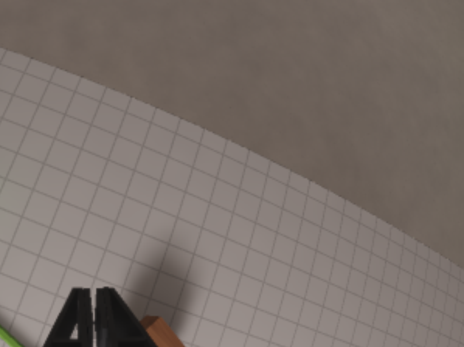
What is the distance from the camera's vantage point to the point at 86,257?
1.060 feet

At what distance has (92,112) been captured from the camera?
0.358 meters

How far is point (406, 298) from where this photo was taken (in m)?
0.461

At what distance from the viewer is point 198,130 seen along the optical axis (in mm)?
397

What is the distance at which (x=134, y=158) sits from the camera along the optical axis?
36.3 cm

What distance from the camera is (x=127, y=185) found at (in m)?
0.354

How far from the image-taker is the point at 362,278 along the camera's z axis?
1.436 feet
